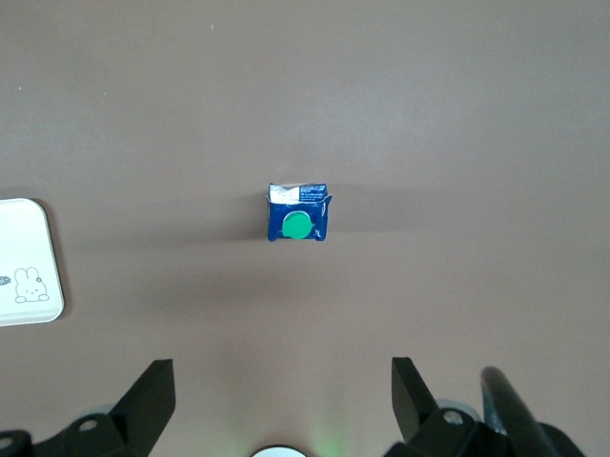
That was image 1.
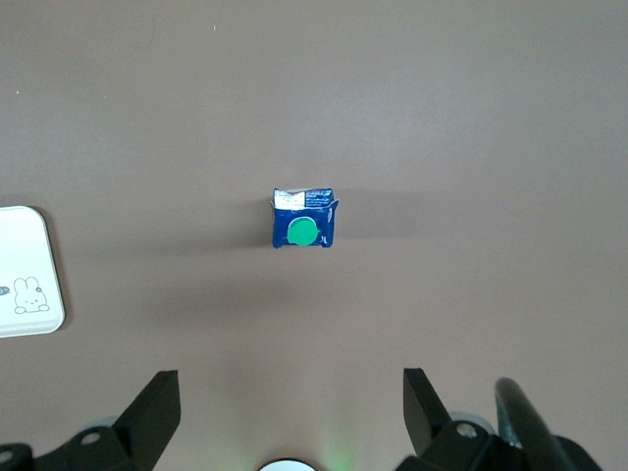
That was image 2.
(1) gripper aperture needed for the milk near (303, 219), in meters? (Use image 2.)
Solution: 0.069
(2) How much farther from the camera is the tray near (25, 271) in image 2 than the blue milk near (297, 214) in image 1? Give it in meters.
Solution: 0.216
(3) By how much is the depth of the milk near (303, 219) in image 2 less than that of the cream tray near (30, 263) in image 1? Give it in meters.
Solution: 0.215
